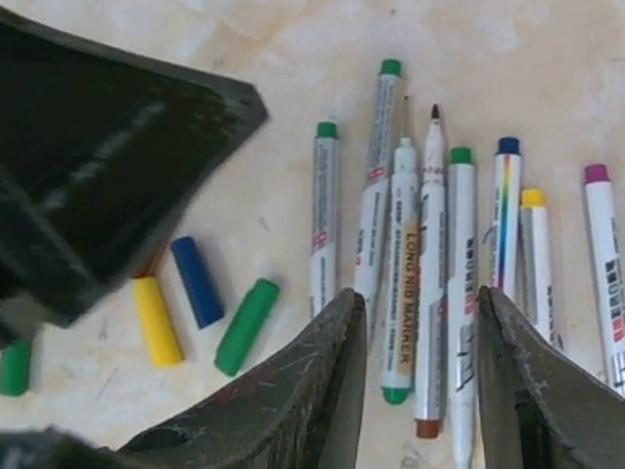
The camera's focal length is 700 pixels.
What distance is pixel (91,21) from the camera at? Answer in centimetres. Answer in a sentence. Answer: From the viewpoint of this photo, pixel (91,21) is 38 centimetres away.
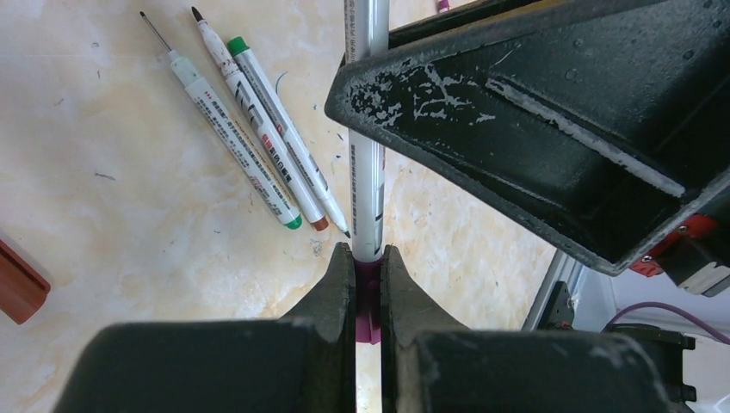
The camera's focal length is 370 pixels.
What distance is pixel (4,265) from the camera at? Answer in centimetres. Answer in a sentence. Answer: From the viewpoint of this photo, pixel (4,265) is 13 centimetres away.
